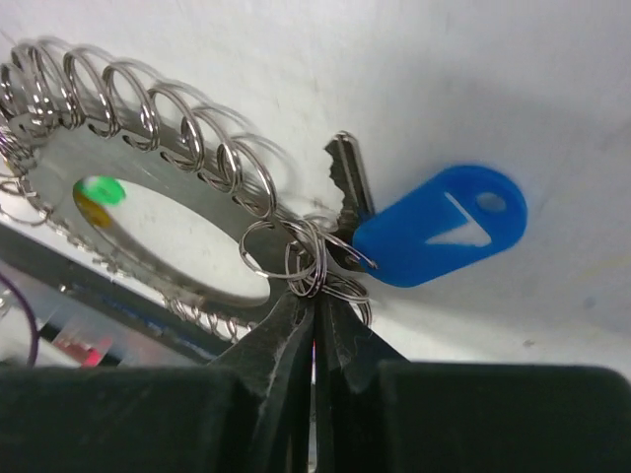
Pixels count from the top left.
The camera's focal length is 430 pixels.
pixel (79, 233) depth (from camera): 8.1 in
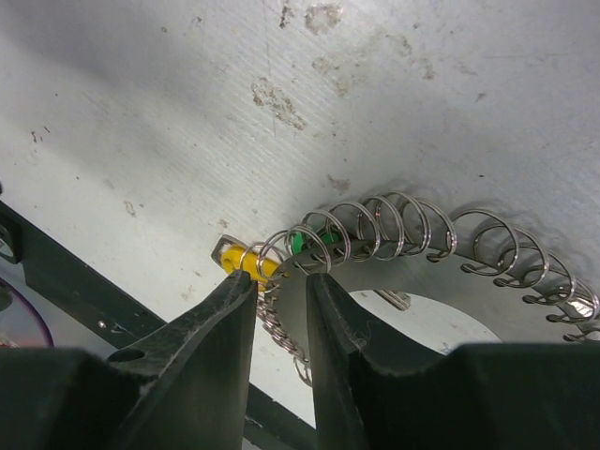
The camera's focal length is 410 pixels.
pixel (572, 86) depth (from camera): 3.8 in
